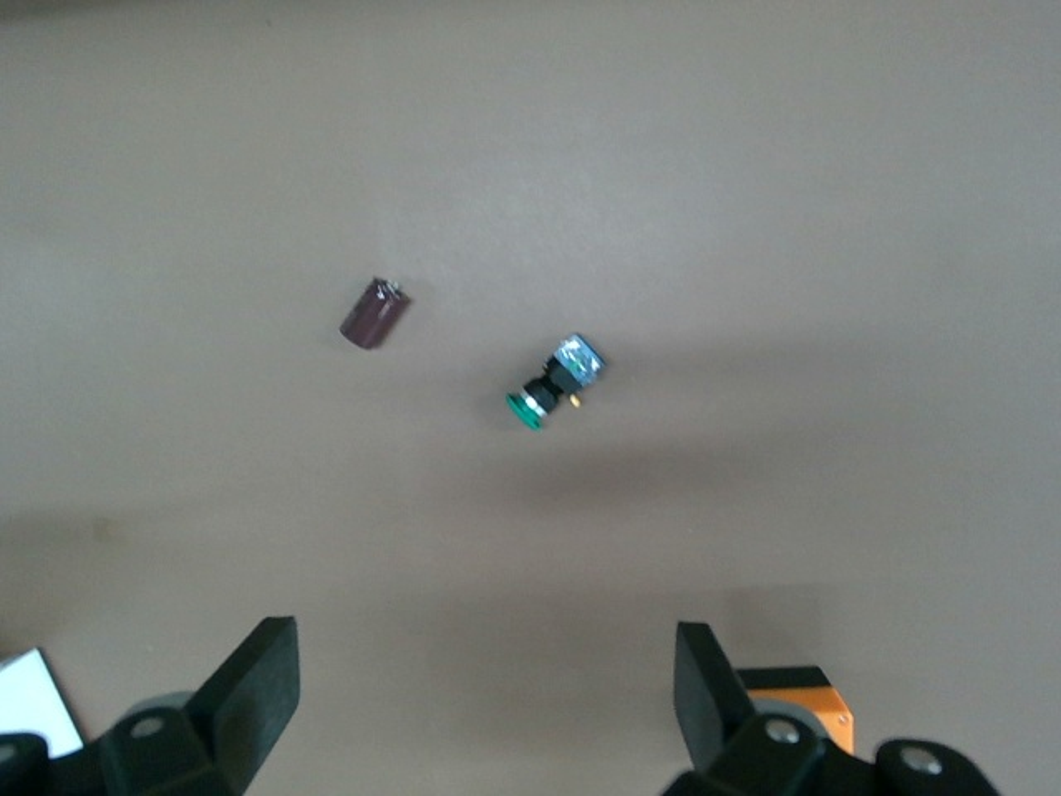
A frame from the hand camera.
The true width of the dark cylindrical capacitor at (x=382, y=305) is 0.031 meters.
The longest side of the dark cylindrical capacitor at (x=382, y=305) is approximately 0.056 meters.
